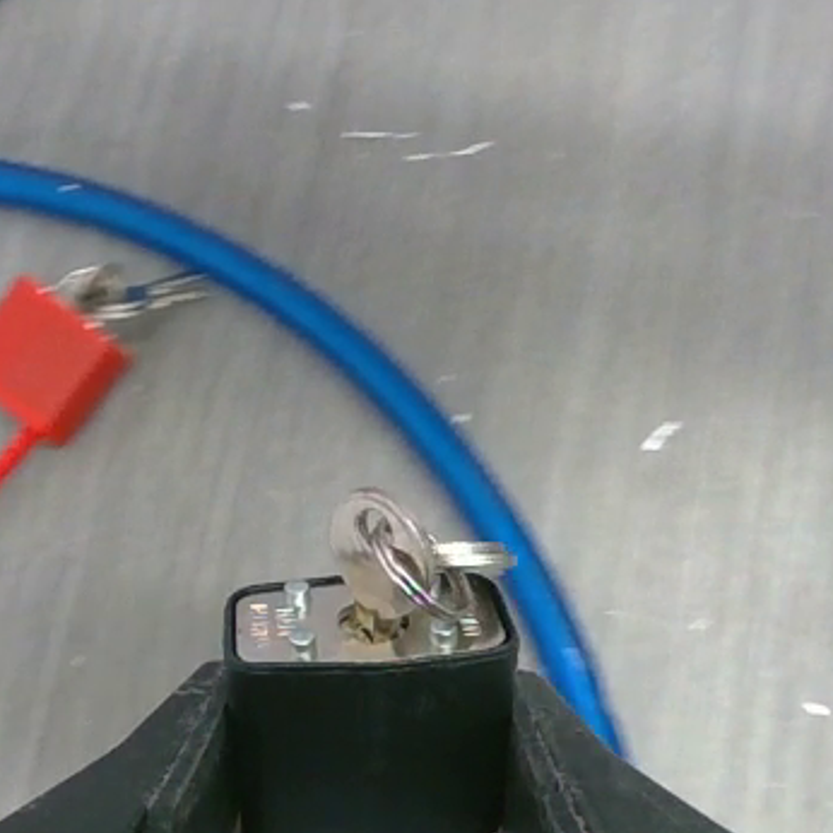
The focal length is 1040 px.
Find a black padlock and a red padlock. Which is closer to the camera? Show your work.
Black padlock: pixel (367, 759), depth ≈ 12.1 cm
Red padlock: pixel (44, 359), depth ≈ 26.3 cm
Depths: 12.1 < 26.3
Closer to the camera: black padlock
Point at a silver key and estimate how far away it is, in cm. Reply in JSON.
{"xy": [374, 542], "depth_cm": 11.9}
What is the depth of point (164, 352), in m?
0.281
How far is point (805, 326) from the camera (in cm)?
26.7
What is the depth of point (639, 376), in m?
0.268
